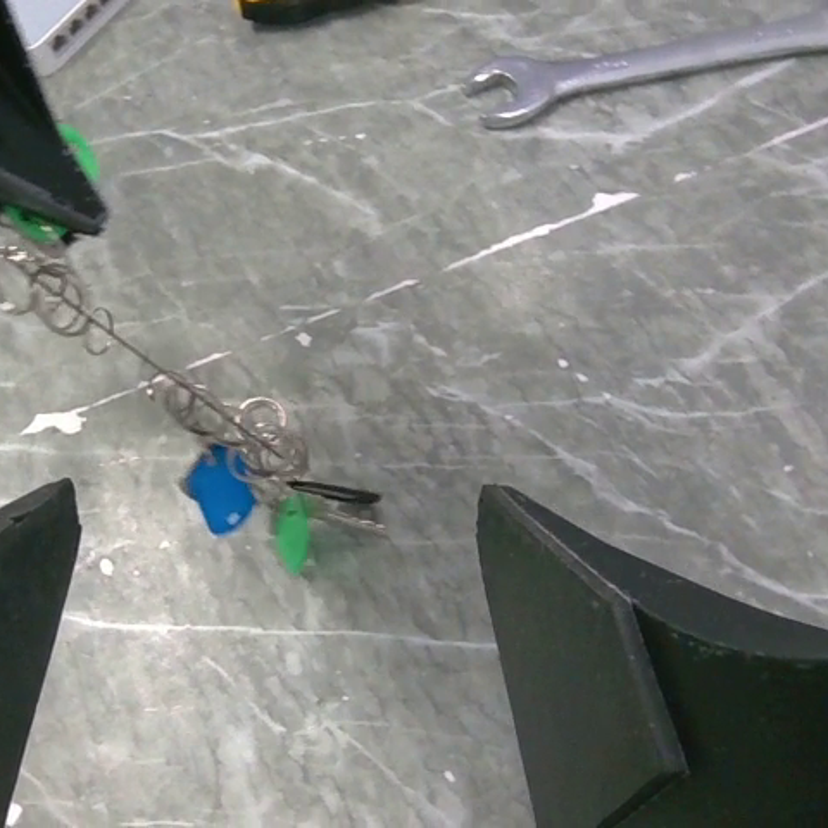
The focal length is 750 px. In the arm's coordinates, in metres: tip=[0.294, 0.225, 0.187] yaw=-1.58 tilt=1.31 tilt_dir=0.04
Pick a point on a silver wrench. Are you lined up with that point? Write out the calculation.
Silver wrench: pixel (646, 64)
Where the gripper would land, going straight down: (383, 635)
Offset right in the picture ~ 0.151 m
Offset up in the picture ~ 0.279 m
Picture right, in the arm's axes = (cos(yaw), sin(yaw)) = (cos(-1.58), sin(-1.58)) = (-0.009, -1.000)
Picture up, in the arm's axes = (-sin(yaw), cos(yaw)) = (1.000, -0.009)
Move = offset right * picture right + offset up * picture up = 0.151 * (-0.009, -1.000) + 0.279 * (1.000, -0.009) = (0.278, -0.154) m
Target = tip + move = (0.294, 0.225) + (0.278, -0.154) = (0.572, 0.071) m
Length of the move = sqrt(0.278**2 + (-0.154)**2) = 0.318 m
Lined up (within 0.02 m)? 0.318 >= 0.02, so no
